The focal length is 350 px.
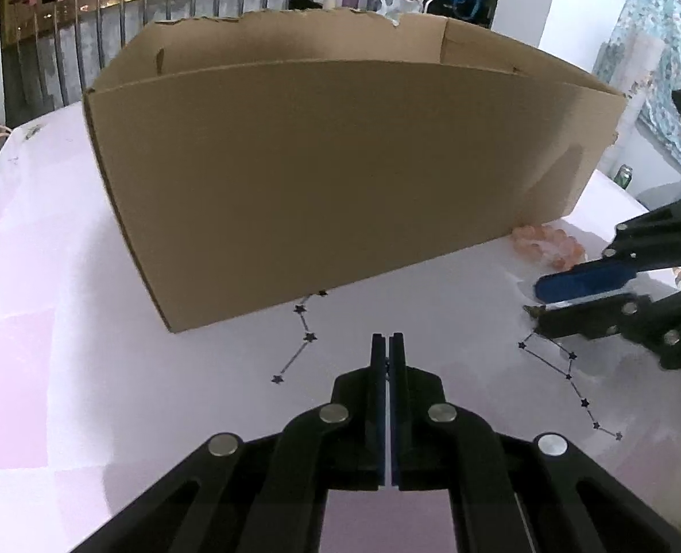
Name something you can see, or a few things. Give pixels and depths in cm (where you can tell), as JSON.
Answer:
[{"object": "box", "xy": [328, 169], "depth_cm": 12.0}, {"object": "star chain", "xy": [310, 337]}]

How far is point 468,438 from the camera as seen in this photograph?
0.067 meters

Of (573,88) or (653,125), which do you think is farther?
(653,125)

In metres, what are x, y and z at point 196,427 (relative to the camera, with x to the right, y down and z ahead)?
(-0.059, 0.060, 0.124)

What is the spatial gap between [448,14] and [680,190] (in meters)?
1.347

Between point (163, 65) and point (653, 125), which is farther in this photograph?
point (653, 125)

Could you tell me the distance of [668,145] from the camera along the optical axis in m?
0.936

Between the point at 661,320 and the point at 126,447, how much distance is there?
23.3cm

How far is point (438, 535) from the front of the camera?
0.102 meters

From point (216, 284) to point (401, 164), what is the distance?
89 millimetres

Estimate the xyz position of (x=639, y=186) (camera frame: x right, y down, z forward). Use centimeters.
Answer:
(134.2, -40.2, 112.8)

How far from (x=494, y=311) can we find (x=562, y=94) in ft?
0.393

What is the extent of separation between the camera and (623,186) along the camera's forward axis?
1.132 m

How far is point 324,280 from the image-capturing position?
0.553 feet

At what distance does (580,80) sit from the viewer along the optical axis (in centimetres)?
18.8

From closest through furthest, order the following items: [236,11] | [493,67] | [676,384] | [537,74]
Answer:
1. [676,384]
2. [537,74]
3. [493,67]
4. [236,11]

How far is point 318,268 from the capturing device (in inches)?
6.30

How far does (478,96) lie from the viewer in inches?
4.58
